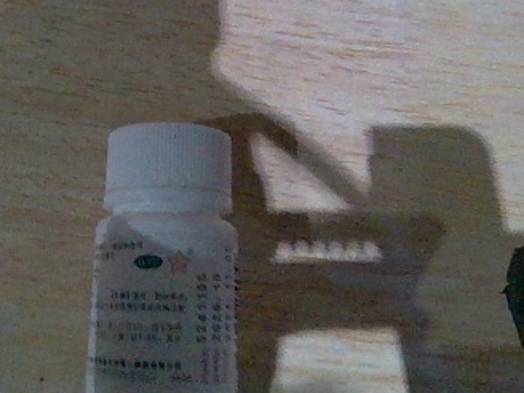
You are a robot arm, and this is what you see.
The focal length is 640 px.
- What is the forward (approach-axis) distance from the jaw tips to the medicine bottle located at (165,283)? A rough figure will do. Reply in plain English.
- Counting only the direction the gripper points, the medicine bottle located at (165,283) is ahead of the jaw tips by 1 centimeter.
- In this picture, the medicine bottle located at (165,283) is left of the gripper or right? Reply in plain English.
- With the gripper as reference, the medicine bottle located at (165,283) sits to the left.
